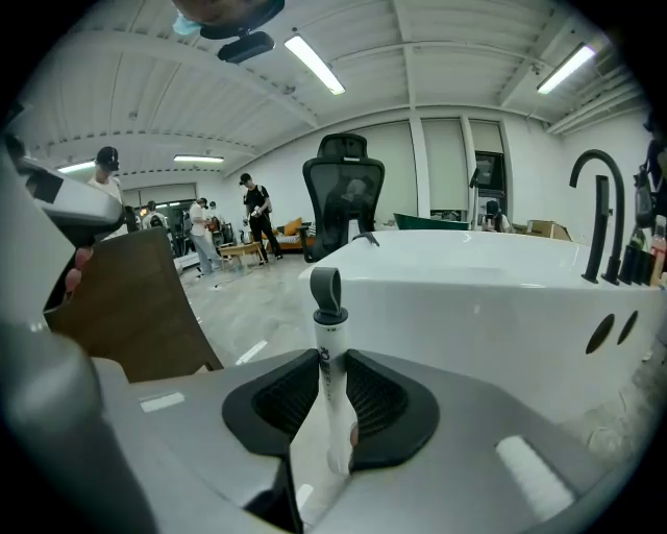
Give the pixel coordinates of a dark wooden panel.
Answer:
[137, 304]

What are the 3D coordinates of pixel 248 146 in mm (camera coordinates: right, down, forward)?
(-2096, -3025, 2976)

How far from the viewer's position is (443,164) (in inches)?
87.35

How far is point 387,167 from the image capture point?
2.650 meters

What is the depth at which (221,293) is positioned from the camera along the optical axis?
164.4cm

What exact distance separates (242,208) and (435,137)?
5.173 m

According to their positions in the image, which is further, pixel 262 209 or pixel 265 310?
pixel 262 209

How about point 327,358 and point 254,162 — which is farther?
point 254,162

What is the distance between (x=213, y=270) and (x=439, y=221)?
163.10 inches

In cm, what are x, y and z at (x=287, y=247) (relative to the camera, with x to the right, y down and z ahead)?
(-101.9, -48.7, 329.1)

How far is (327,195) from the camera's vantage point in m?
0.852

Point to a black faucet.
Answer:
(599, 221)

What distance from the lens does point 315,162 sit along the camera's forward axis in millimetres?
740

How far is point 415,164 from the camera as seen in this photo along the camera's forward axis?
2.381m

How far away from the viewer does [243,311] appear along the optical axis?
124.0 centimetres

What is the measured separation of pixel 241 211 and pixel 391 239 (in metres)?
5.020

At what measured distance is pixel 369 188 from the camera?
874 mm

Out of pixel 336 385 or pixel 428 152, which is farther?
pixel 428 152

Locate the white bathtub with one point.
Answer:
(478,288)

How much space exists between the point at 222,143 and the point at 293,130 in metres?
1.600
